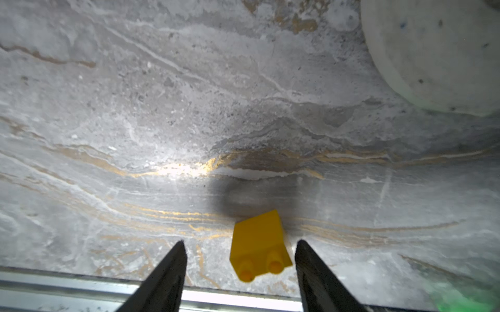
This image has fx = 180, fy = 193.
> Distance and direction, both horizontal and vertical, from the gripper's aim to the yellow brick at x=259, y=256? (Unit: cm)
right: 0.9 cm / down: 0.2 cm
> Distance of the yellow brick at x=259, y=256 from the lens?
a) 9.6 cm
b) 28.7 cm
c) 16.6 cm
a)
